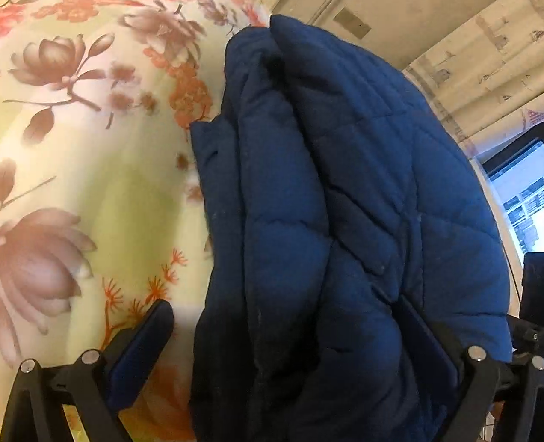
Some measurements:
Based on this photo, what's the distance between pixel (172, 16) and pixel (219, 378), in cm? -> Roughly 27 cm.
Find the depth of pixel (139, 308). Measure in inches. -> Around 4 in.
